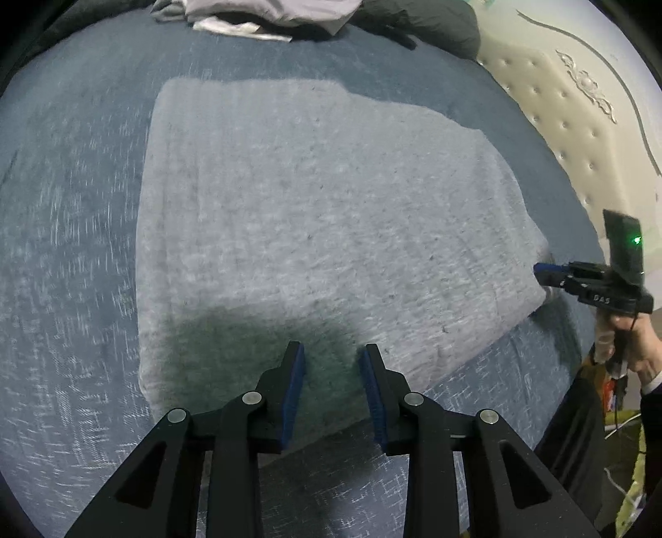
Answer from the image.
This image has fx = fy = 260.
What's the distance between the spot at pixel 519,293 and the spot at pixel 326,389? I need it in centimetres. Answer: Looks like 20.5 centimetres.
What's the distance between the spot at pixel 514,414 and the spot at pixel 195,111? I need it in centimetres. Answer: Looks like 39.2 centimetres.
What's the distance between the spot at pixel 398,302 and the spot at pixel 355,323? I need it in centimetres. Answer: Looks like 3.3 centimetres.
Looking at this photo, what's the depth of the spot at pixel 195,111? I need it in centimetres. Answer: Somewhere near 13.5 centimetres.
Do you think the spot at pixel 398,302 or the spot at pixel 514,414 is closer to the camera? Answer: That's the spot at pixel 398,302.
